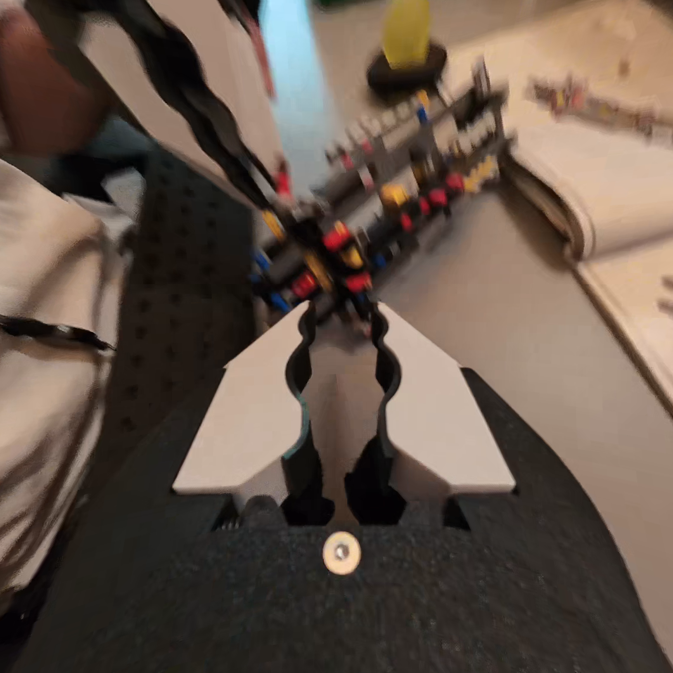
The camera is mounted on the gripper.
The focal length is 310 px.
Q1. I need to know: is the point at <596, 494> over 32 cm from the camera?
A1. nope

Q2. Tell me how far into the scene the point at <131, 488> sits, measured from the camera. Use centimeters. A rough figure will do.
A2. 6

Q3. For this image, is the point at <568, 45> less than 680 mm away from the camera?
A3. yep

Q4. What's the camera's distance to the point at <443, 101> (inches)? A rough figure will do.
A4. 11

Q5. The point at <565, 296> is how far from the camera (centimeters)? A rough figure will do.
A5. 20

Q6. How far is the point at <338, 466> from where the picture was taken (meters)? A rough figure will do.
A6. 0.18

